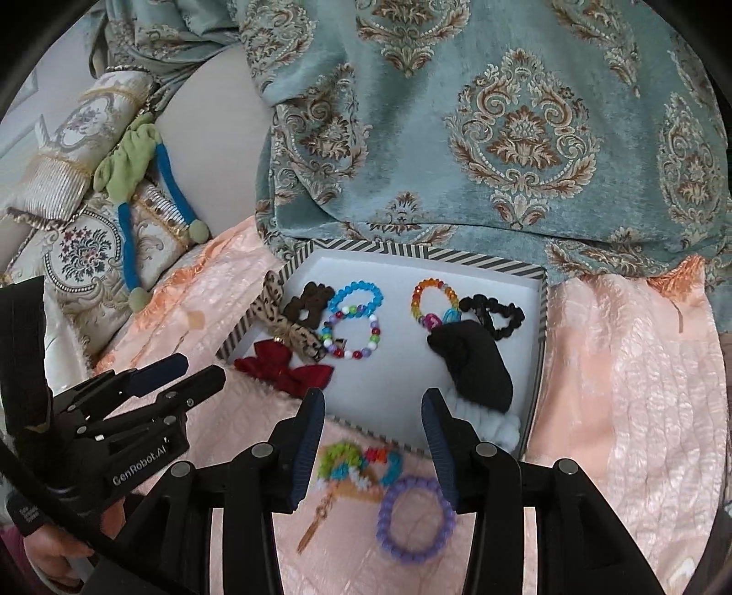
[request] Which sits in front relative to the camera, the spot at (297, 348) or the spot at (286, 432)?
(1) the spot at (286, 432)
(2) the spot at (297, 348)
[reply] (1)
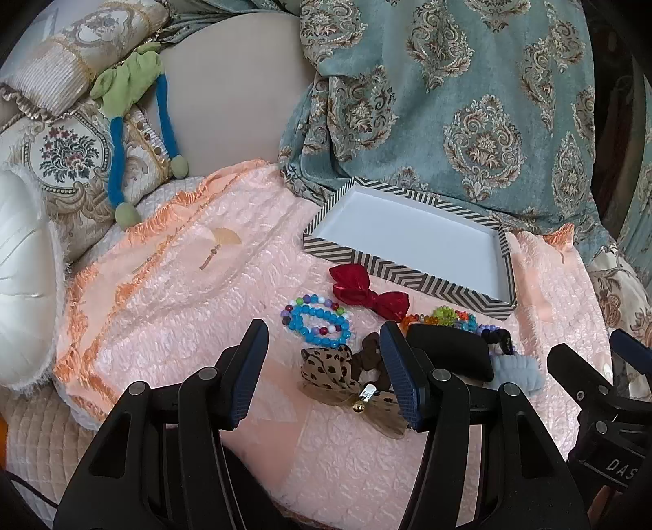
[request] Which sits in front relative to the camera, the spot at (407, 164) or the spot at (413, 301)?
(1) the spot at (407, 164)
(2) the spot at (413, 301)
[reply] (2)
